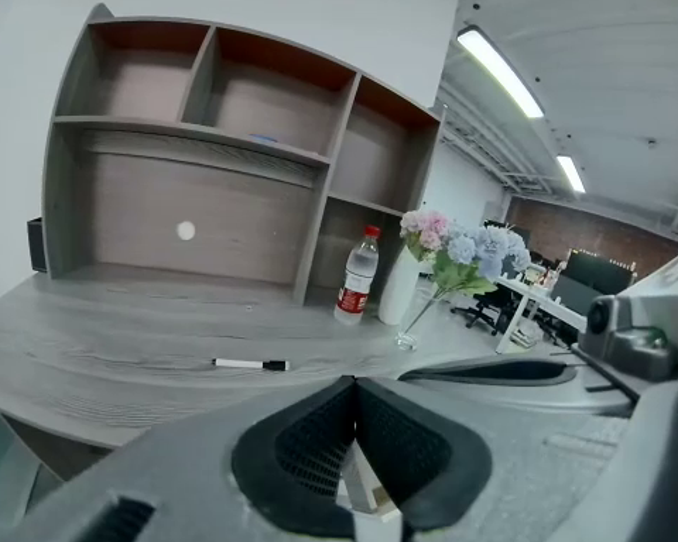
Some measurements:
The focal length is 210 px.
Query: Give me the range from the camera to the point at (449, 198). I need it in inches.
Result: 148.4 in
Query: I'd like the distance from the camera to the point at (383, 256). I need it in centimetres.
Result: 64.0 cm
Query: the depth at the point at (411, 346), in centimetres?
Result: 43.7 cm
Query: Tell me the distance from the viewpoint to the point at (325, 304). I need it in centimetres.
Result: 55.1 cm
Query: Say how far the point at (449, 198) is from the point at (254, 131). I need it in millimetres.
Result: 4227 mm
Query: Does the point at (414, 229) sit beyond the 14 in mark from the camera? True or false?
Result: true
